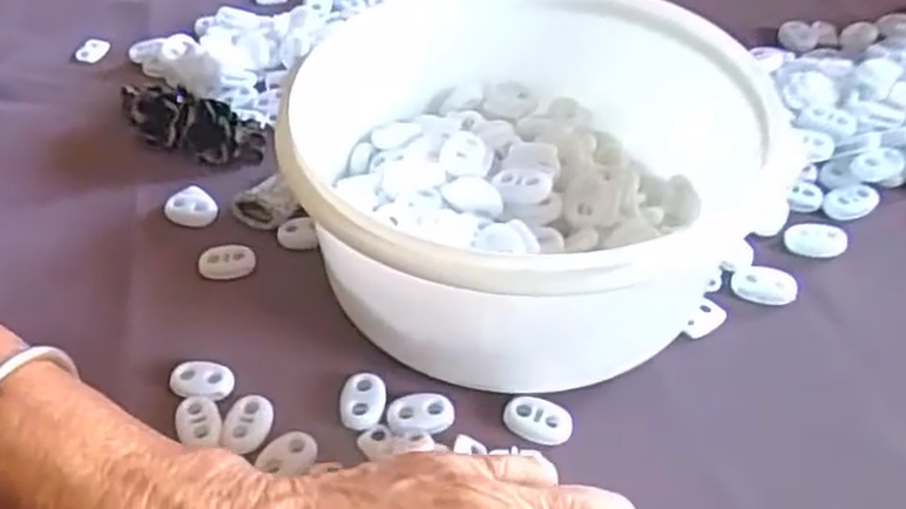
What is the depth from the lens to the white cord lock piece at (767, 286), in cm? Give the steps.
Opposite edges: (729, 278), (798, 294)
True span across the line of sight ≈ 2.6 cm
Span in pixels = √((798 - 729)² + (294 - 278)²) = 71 px
Focal length ≈ 820 px
Distance from the camera = focal length · true span / span in pixels = 820 · 2.6 / 71 = 30.0 cm
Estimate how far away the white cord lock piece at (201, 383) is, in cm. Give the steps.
Opposite edges: (169, 377), (235, 383)
True span across the line of sight ≈ 2.4 cm
Span in pixels = √((235 - 169)² + (383 - 377)²) = 66 px
Distance from the camera = focal length · true span / span in pixels = 820 · 2.4 / 66 = 29.8 cm
